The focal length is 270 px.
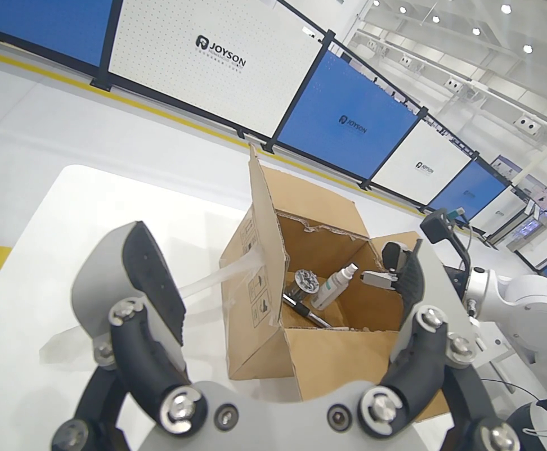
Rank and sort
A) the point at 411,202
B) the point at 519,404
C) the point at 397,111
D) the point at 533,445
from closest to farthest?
the point at 533,445
the point at 519,404
the point at 397,111
the point at 411,202

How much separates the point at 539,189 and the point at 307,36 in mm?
6365

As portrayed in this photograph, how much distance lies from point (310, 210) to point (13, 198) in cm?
131.8

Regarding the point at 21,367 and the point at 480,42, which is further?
the point at 480,42

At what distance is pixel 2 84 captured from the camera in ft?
5.099

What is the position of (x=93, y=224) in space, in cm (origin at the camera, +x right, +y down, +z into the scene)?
(-32.0, -0.3, 47.8)

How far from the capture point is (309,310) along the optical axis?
1.809ft

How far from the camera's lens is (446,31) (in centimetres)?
641.6

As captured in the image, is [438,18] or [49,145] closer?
[49,145]

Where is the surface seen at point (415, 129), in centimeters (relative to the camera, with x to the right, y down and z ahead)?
(161.0, -109.6, 298.8)

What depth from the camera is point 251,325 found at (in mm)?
372

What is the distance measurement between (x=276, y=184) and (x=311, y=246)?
0.504ft

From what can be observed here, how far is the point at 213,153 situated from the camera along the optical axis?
7.208ft

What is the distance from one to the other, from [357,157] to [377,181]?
0.538 metres

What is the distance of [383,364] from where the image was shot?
1.127 feet

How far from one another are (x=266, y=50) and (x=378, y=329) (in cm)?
232.8

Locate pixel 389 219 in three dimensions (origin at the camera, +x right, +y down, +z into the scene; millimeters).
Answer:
(1366, -77, 3125)

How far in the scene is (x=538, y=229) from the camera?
516.1cm

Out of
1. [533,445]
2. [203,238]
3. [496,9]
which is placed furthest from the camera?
[496,9]

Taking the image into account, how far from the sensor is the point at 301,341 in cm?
30.8

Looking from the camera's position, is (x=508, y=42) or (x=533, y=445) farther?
(x=508, y=42)

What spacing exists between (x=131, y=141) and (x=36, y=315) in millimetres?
1712

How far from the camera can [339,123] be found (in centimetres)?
277.6
